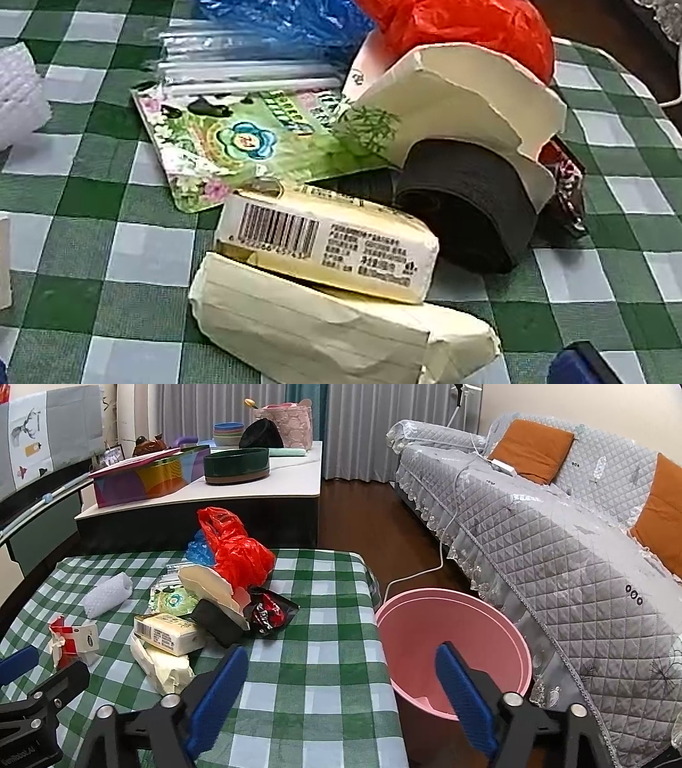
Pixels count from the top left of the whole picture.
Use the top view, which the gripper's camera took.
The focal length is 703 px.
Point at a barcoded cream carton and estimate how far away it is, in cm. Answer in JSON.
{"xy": [332, 244], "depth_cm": 23.2}
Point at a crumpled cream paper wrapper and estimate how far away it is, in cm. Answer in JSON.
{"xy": [338, 347], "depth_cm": 20.9}
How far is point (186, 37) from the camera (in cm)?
36.9
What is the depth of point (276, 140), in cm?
31.9
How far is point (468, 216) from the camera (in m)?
0.270
